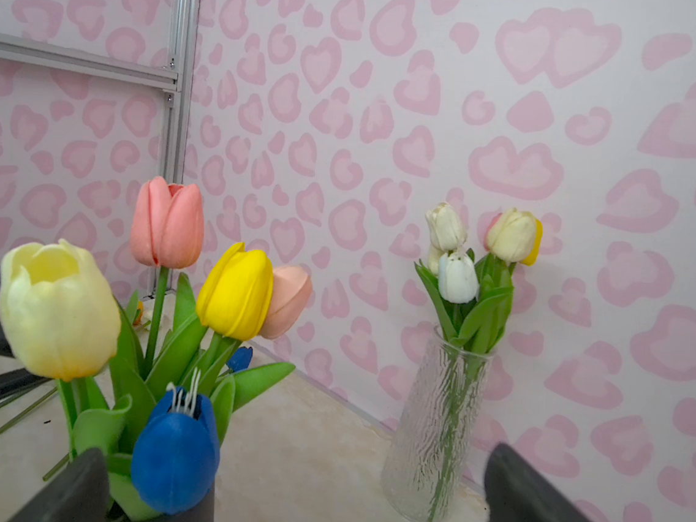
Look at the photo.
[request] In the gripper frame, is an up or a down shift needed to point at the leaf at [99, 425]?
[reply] down
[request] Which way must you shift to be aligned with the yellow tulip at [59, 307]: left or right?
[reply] left
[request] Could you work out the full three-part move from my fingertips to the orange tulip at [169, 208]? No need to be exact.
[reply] left by 6 cm, up by 1 cm and forward by 13 cm
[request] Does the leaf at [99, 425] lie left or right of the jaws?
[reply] left
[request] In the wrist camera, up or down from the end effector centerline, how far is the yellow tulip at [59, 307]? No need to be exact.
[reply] up by 1 cm
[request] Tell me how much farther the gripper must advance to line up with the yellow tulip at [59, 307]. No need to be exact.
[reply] around 4 cm
